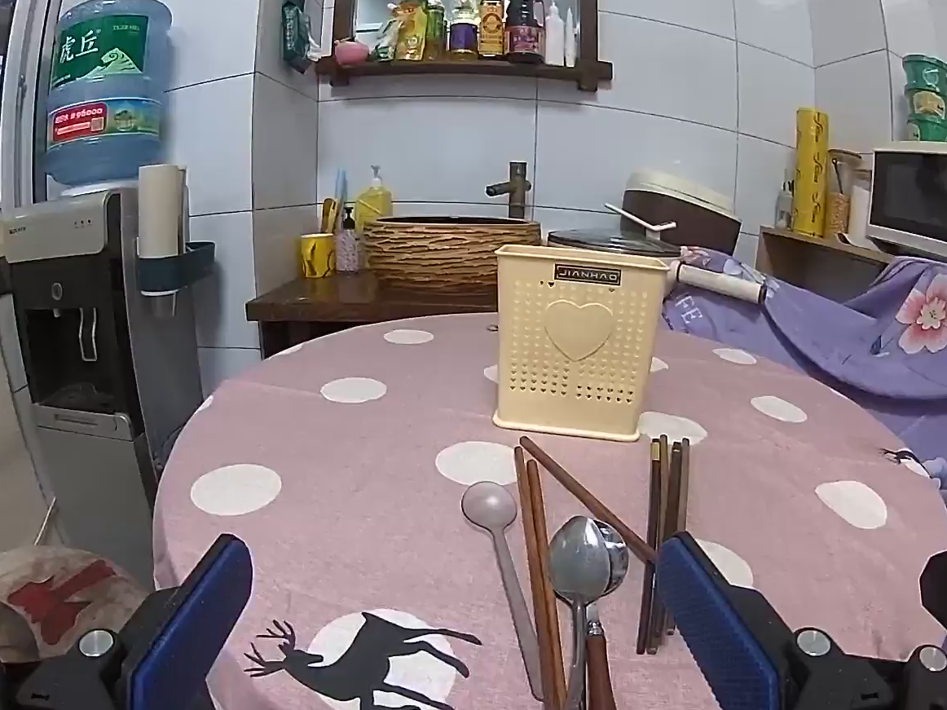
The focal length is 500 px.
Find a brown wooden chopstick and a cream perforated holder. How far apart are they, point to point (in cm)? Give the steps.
Brown wooden chopstick: pixel (543, 606), depth ~ 24.1 cm
Cream perforated holder: pixel (580, 315), depth ~ 39.2 cm
Difference across the image ~ 18.2 cm
Depth difference = 39.2 - 24.1 = 15.1 cm
Distance = sqrt(difference across the image**2 + depth difference**2) = sqrt(18.2**2 + 15.1**2) = 23.6 cm
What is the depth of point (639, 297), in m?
0.374
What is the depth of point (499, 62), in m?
1.045
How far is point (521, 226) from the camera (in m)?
0.944
